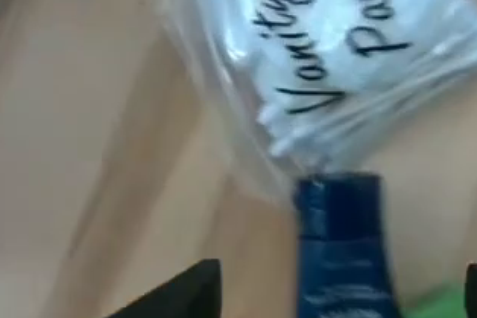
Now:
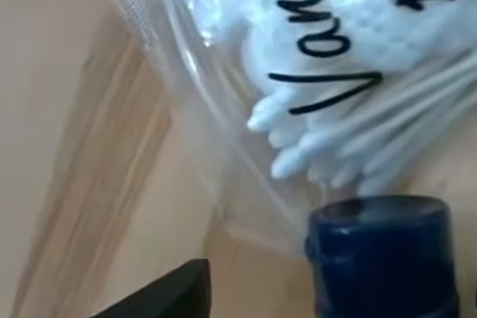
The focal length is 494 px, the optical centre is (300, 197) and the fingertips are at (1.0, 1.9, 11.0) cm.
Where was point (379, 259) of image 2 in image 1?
[341, 201]
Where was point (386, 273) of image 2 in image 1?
[344, 209]
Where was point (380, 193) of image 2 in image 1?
[338, 171]
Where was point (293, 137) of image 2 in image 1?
[287, 129]
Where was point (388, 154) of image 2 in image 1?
[345, 145]
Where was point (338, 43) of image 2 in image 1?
[319, 72]
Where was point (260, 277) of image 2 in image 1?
[257, 221]
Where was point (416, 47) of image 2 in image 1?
[365, 78]
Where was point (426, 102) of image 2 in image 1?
[370, 113]
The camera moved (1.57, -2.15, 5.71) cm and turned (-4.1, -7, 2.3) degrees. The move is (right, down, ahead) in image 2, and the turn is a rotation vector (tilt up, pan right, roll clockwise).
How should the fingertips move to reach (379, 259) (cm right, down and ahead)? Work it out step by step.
Match in image 1: (341, 201)
Lens distortion: small
With the camera's turn undone = (341, 201) rotated by (4.1, 7, -2.3) degrees = (402, 162)
Disparity in y = 162 - 259 = -97 px
Pixels from centre = 162 - 197 = -35 px
Depth = (focal length × move down - pixels from centre × move ahead) / disparity = (494 × (-2.15) - (-35) × 5.71) / (-97) = (-1062.1 - (-199.85)) / (-97) = -862.25 / (-97) = 8.9 cm
Right of the camera = (x - centre x) × depth / focal length = (379 - 300) × 8.9 / 494 = 1.4 cm
Down from the camera = (y - centre y) × depth / focal length = (259 - 197) × 8.9 / 494 = 1.1 cm
From the fingertips = (right, down, depth) - fingertips = (1.4, 1.1, 8.9) - (1.0, 1.9, 11.0) = (0.4, -0.8, -2.1) cm
Between the fingers? maybe
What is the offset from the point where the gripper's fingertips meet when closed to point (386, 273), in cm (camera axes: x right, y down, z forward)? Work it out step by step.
Match in image 1: (344, 209)
Lens distortion: small
With the camera's turn undone = (344, 209) rotated by (4.1, 7, -2.3) degrees = (406, 170)
Disparity in y = 170 - 273 = -103 px
Pixels from centre = 170 - 197 = -27 px
Depth = (focal length × move down - pixels from centre × move ahead) / disparity = (494 × (-2.15) - (-27) × 5.71) / (-103) = (-1062.1 - (-154.17)) / (-103) = -907.93 / (-103) = 8.8 cm
Right of the camera = (x - centre x) × depth / focal length = (386 - 300) × 8.8 / 494 = 1.5 cm
Down from the camera = (y - centre y) × depth / focal length = (273 - 197) × 8.8 / 494 = 1.4 cm
From the fingertips = (right, down, depth) - fingertips = (1.5, 1.4, 8.8) - (1.0, 1.9, 11.0) = (0.5, -0.5, -2.2) cm
Between the fingers? maybe
